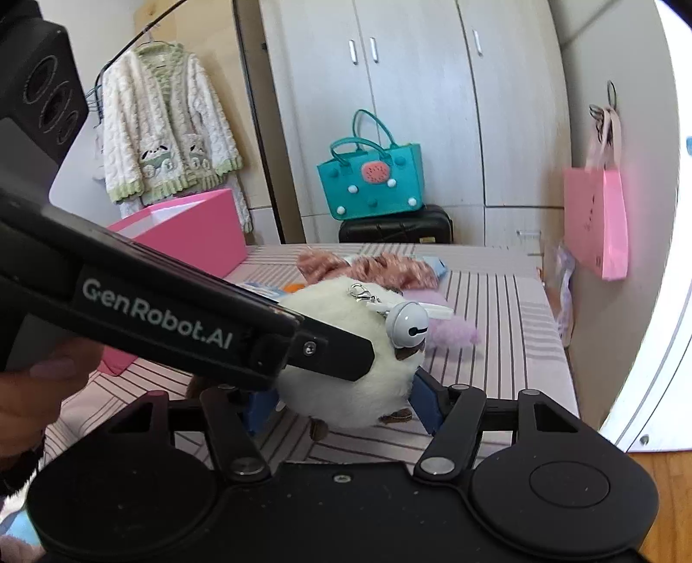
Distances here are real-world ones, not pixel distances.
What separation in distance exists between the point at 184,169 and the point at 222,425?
4.021ft

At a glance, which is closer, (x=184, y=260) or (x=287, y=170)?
(x=184, y=260)

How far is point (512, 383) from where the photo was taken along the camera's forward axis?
192 millimetres

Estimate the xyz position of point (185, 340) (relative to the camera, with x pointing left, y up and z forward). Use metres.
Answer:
(0.032, -0.008, 0.060)

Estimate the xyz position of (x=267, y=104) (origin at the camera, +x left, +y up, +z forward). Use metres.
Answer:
(0.301, 0.790, 1.098)

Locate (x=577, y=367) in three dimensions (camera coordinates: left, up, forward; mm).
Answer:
(-825, -230, 893)

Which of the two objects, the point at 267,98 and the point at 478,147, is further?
the point at 267,98

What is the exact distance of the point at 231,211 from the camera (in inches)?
17.13

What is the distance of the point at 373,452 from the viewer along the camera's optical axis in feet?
0.556

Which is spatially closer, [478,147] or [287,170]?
[478,147]

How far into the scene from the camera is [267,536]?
3.9cm

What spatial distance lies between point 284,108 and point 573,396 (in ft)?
4.001

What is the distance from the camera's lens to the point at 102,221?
1284 mm

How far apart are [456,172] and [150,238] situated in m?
1.005

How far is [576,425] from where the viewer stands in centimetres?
6.1

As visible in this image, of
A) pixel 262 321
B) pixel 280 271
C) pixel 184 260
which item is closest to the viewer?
pixel 262 321

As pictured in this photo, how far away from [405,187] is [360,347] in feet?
2.923

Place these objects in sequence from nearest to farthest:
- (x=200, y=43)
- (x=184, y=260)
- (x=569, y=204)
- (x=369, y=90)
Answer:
(x=184, y=260) < (x=569, y=204) < (x=369, y=90) < (x=200, y=43)

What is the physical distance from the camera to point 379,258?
0.845ft

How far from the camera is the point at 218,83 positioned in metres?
1.111

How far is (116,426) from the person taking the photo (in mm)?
63

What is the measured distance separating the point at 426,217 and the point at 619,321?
0.645m

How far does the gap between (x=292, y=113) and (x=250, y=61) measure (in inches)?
15.82
